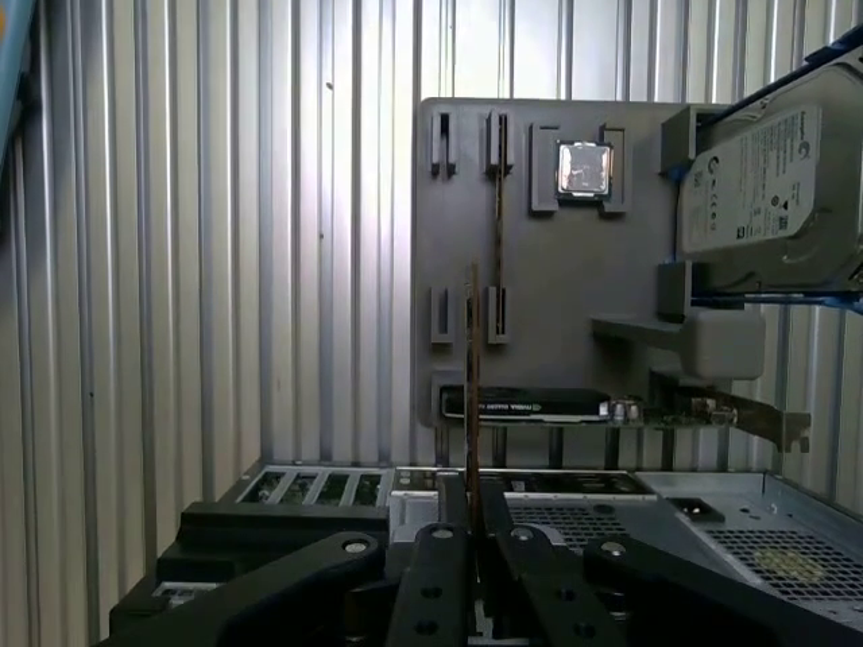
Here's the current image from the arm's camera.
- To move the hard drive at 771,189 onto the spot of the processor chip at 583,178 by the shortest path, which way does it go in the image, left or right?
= left
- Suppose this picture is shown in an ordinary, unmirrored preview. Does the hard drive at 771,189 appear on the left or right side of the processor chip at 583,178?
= right
